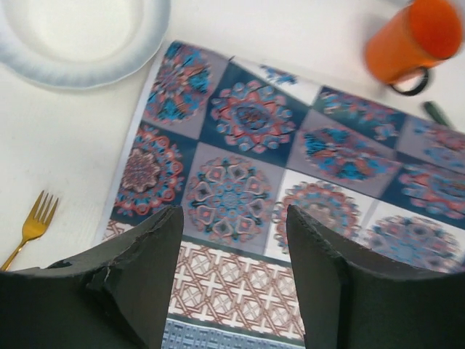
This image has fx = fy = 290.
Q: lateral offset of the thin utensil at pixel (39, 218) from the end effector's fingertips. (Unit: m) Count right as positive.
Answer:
-0.213
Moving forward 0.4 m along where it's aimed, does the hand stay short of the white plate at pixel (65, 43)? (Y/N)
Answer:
N
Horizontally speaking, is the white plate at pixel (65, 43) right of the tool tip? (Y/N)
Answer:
N
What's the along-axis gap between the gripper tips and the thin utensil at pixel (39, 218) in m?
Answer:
0.079
